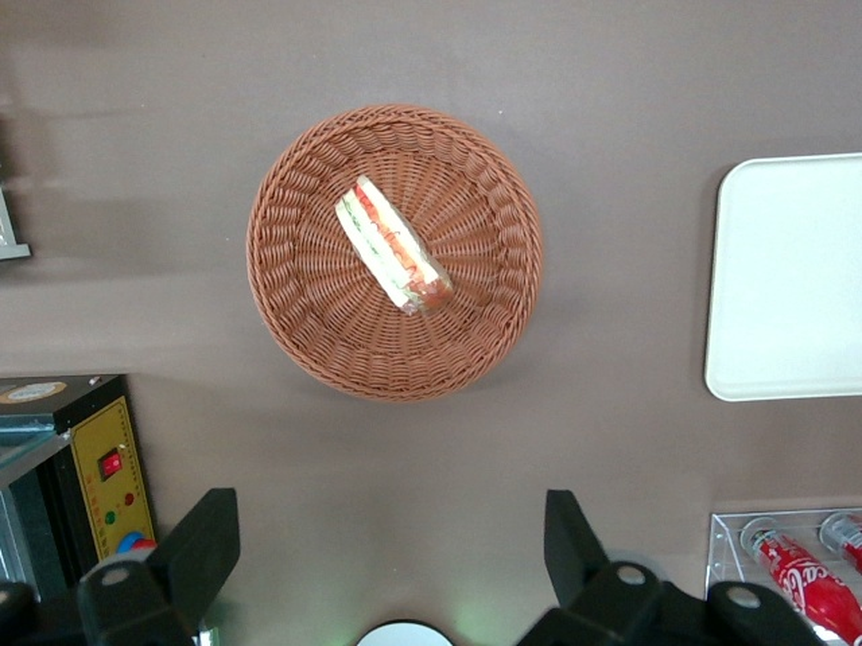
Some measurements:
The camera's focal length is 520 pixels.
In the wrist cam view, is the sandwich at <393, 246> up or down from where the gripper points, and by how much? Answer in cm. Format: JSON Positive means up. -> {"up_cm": 7.5}
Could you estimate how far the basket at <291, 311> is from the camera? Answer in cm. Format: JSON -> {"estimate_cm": 55.4}
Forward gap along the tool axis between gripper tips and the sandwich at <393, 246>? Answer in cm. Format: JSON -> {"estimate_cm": 31.8}
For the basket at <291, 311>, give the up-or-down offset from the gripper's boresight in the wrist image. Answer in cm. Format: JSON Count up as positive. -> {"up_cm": 0.6}
